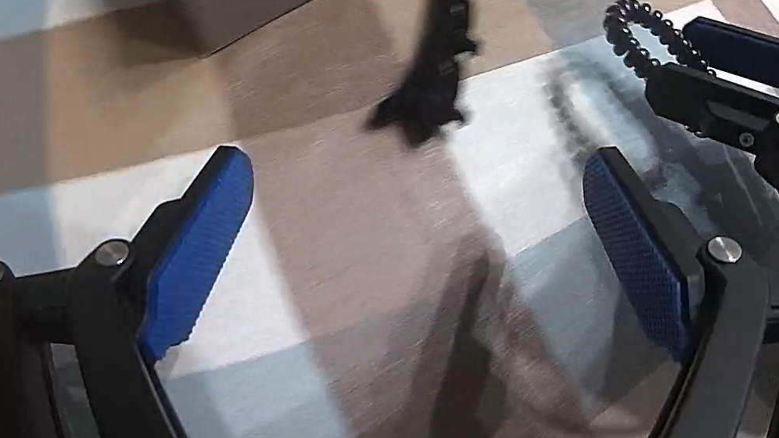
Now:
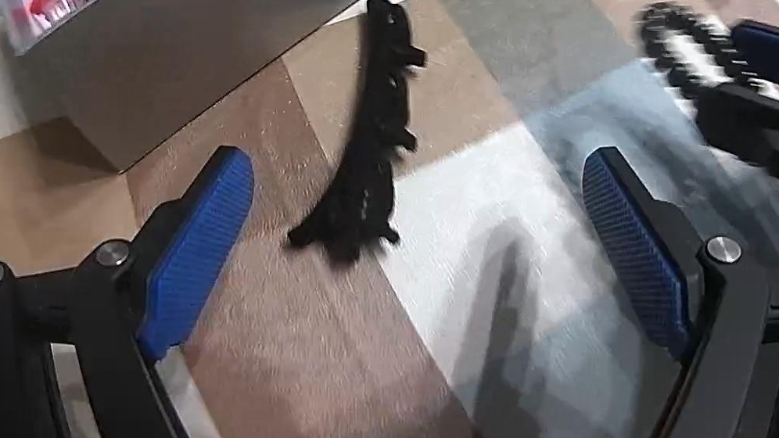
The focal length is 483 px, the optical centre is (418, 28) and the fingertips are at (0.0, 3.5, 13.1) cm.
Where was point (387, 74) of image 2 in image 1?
[450, 1]
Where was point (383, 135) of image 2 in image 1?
[455, 41]
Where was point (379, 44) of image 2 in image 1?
out of view
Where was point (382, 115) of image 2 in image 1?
[454, 26]
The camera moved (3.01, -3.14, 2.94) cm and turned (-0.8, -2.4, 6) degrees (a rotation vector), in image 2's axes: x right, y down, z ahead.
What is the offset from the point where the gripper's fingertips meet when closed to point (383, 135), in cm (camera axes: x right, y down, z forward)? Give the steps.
Match in image 1: (455, 41)
Lens distortion: small
With the camera's turn undone = (455, 41) rotated by (0.8, 2.4, -6) degrees = (476, 29)
Parallax in y = 29 - 135 = -106 px
Pixels from centre = 29 - 28 = 1 px
Depth = (focal length * move down - pixels from centre * move ahead) / parallax = (483 * (-3.14) - 1 * 2.94) / (-106) = (-1516.62 - 2.94) / (-106) = -1519.56 / (-106) = 14.3 cm
Right of the camera = (x - centre x) * depth / focal length = (383 - 418) * 14.3 / 483 = -1.0 cm
Down from the camera = (y - centre y) * depth / focal length = (135 - 28) * 14.3 / 483 = 3.2 cm
From the fingertips = (right, down, depth) - fingertips = (-1.0, 3.2, 14.3) - (0.0, 3.5, 13.1) = (-1.0, -0.3, 1.2) cm
Between the fingers? maybe
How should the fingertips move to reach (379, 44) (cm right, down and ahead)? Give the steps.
Match in image 1: out of view, so can't triangulate
Depth by eye: about 15.9 cm
Right of the camera = (x - centre x) * depth / focal length = (379 - 418) * 15.9 / 483 = -1.3 cm
Down from the camera = (y - centre y) * depth / focal length = (44 - 28) * 15.9 / 483 = 0.5 cm
From the fingertips = (right, down, depth) - fingertips = (-1.3, 0.5, 15.9) - (0.0, 3.5, 13.1) = (-1.3, -3.0, 2.8) cm
Between the fingers? no
